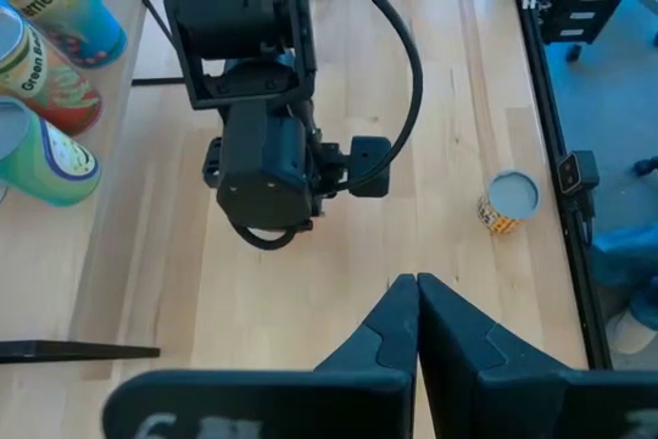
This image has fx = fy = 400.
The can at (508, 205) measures 8.1 centimeters across.
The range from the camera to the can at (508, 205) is 48.1 centimeters.
